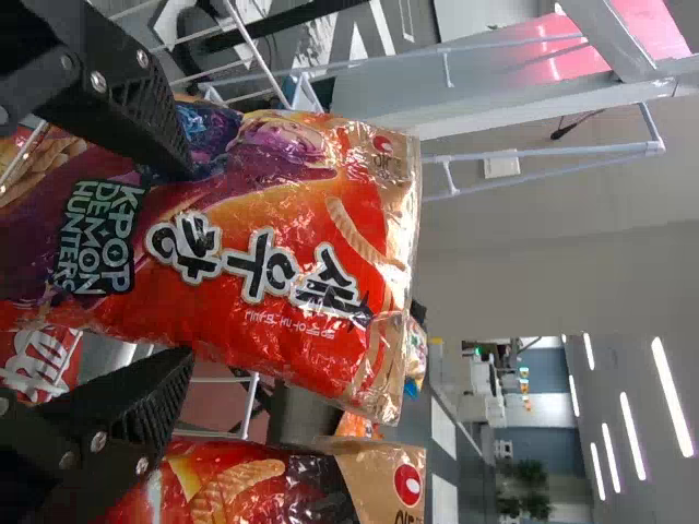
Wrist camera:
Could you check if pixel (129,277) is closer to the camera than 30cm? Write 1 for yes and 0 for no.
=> 1
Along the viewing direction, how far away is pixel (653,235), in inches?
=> 48.4
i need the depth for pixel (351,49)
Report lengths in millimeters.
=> 3968
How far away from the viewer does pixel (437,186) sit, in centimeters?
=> 140.3
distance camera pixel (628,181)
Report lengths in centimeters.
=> 128.1
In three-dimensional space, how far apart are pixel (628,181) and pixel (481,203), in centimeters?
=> 43.1
